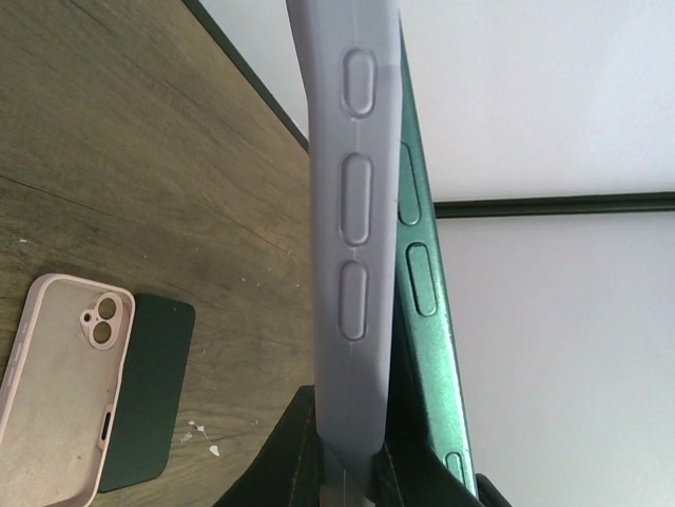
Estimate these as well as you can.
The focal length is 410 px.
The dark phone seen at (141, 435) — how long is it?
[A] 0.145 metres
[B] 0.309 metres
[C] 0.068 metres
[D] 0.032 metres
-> [A] 0.145 metres
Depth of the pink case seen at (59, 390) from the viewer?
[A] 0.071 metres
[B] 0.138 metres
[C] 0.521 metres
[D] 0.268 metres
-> [D] 0.268 metres
